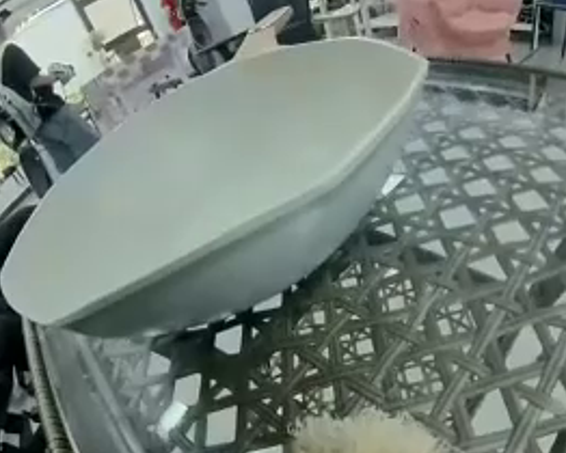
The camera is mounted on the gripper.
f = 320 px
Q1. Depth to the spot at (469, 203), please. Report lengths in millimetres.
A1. Somewhere near 225 mm.

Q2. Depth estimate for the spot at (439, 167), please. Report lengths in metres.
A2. Roughly 0.272 m.

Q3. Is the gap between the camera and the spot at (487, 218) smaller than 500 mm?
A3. yes

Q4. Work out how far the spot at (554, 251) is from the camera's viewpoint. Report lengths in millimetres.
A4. Estimated at 165 mm.

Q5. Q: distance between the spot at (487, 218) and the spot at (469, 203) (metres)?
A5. It comes to 0.021 m.

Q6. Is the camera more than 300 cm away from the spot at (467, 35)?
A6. no

